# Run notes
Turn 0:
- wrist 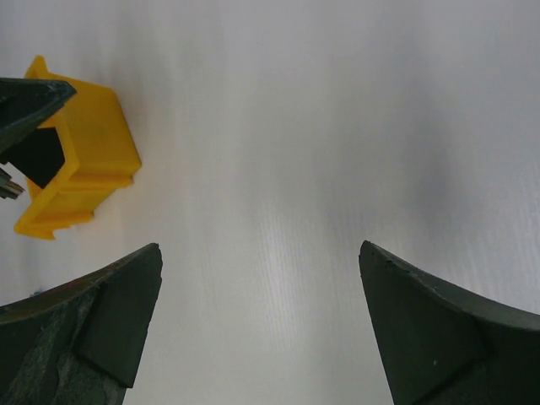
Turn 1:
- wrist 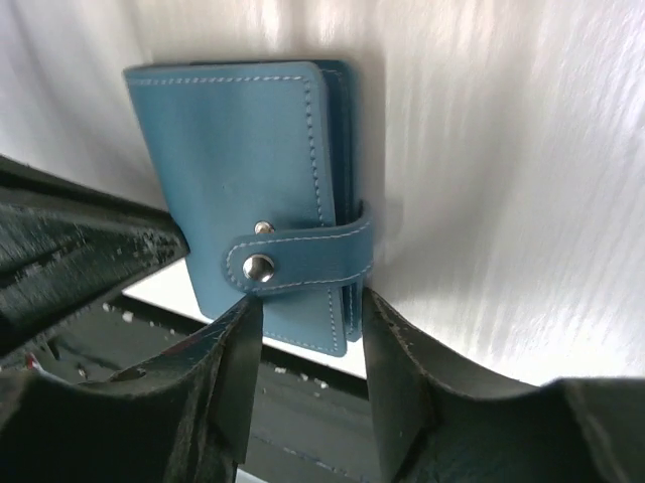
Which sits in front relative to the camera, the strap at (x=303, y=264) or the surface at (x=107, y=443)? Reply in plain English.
Looks like the surface at (x=107, y=443).

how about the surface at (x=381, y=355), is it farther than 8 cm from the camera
yes

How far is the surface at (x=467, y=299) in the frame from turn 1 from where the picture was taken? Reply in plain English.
Close to 13.2 cm.

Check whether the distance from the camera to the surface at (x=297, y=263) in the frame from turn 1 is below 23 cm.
yes

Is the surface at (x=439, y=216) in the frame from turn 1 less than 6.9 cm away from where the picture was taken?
no

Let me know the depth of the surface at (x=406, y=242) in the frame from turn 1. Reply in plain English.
13.1 cm from the camera.

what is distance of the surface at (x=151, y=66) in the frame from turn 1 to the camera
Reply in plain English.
It's about 13.4 cm away.

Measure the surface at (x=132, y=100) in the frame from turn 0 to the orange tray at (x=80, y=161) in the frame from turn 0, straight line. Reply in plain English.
Close to 10.3 cm.

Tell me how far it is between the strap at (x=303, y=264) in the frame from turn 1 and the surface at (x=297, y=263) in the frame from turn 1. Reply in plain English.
Around 0.2 cm.

